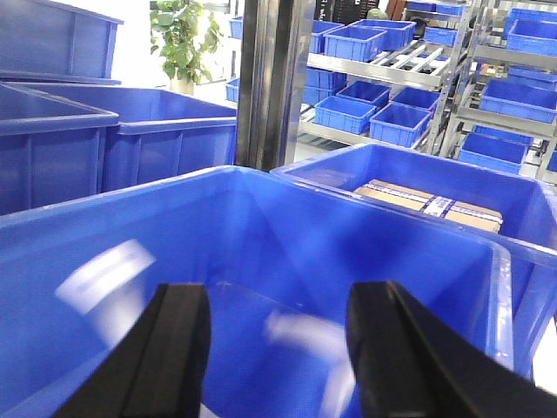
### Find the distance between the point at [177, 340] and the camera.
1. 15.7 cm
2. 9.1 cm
2.

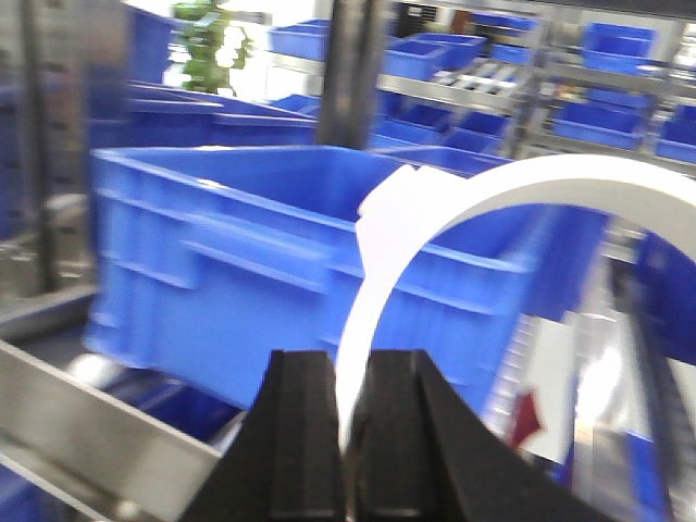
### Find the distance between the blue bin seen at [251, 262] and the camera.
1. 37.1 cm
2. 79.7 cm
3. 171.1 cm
1.

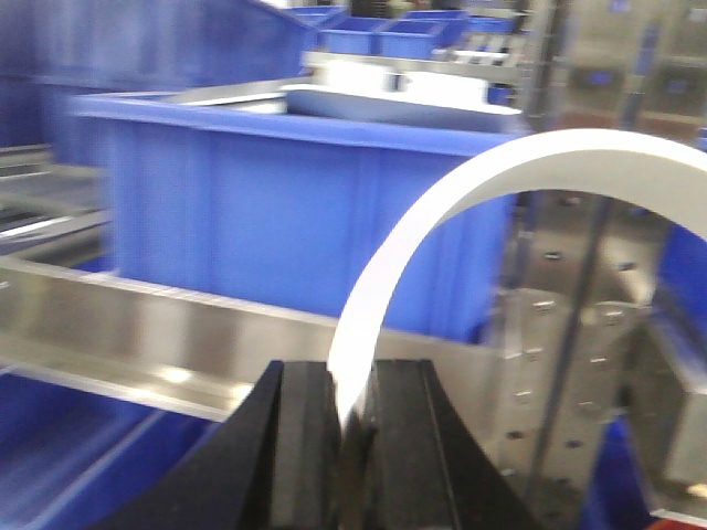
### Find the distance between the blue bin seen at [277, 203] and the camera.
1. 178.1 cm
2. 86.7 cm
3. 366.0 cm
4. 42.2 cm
4.

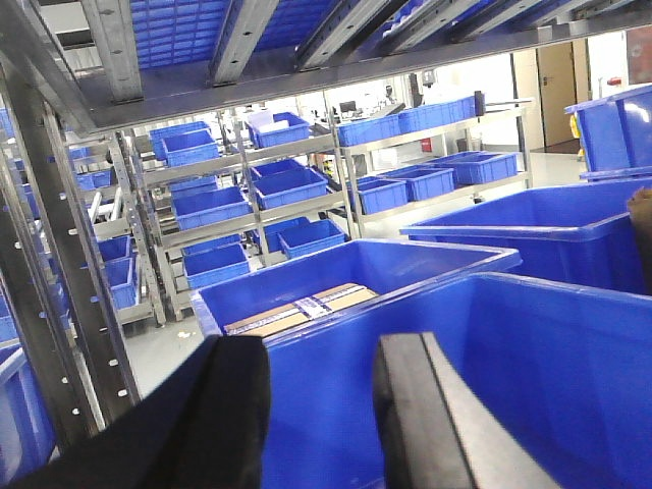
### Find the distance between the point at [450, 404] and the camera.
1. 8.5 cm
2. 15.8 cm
1.

